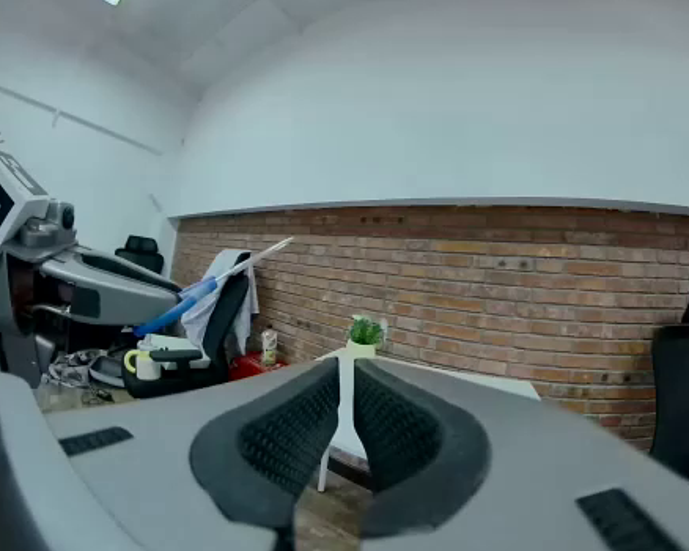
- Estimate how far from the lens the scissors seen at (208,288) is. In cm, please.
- From where the picture was taken, the scissors seen at (208,288) is about 18 cm away.
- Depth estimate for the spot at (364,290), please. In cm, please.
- The range from the camera to the spot at (364,290) is 123 cm.
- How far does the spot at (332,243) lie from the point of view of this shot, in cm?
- The spot at (332,243) sits 135 cm from the camera.
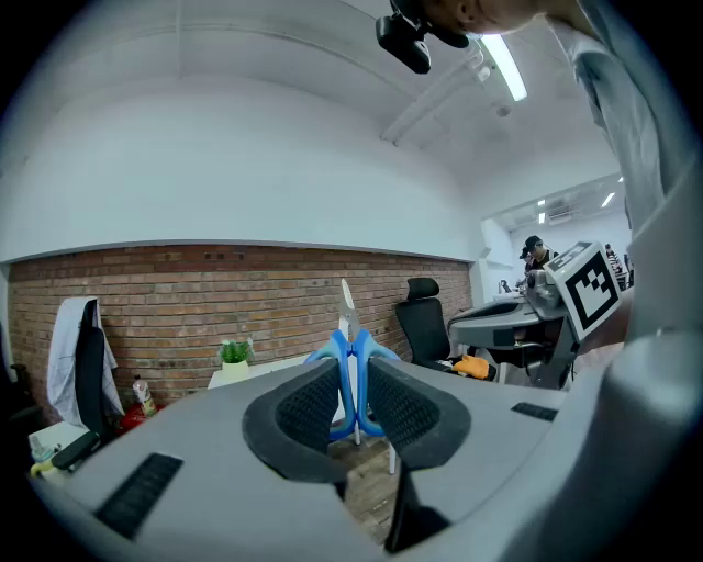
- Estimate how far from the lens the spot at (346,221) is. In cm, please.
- From where the picture was taken, the spot at (346,221) is about 123 cm away.
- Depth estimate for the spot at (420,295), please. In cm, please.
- The range from the camera to the spot at (420,295) is 144 cm.
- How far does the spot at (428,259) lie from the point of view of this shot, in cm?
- The spot at (428,259) sits 199 cm from the camera.
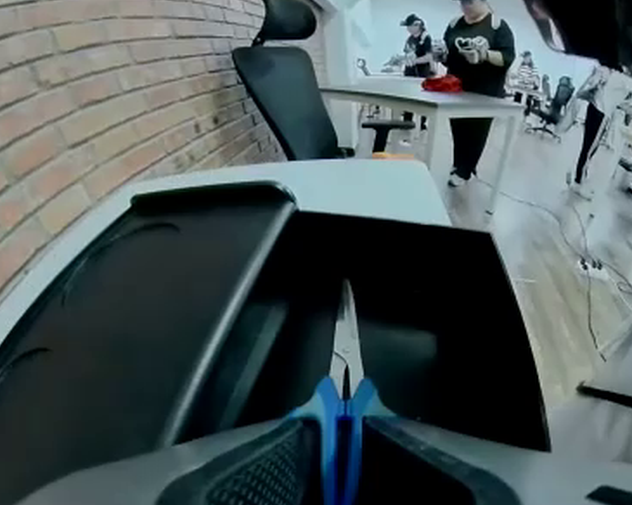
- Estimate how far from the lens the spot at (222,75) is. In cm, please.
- From where the picture was taken, the spot at (222,75) is about 88 cm away.
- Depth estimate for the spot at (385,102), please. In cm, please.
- The range from the camera to the spot at (385,102) is 134 cm.
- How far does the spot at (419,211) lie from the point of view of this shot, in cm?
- The spot at (419,211) sits 29 cm from the camera.
